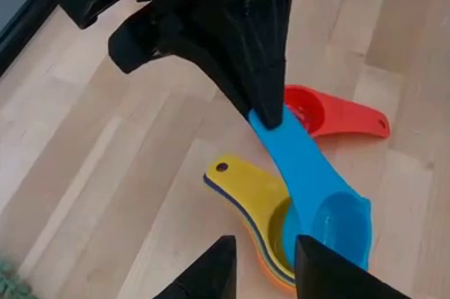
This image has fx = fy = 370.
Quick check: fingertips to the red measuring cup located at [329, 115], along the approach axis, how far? The forward offset of the red measuring cup located at [329, 115] from the gripper's fingertips along the approach axis is 26 centimeters.
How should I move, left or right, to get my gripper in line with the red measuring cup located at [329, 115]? To bring the tool in line with the red measuring cup located at [329, 115], nudge it right.
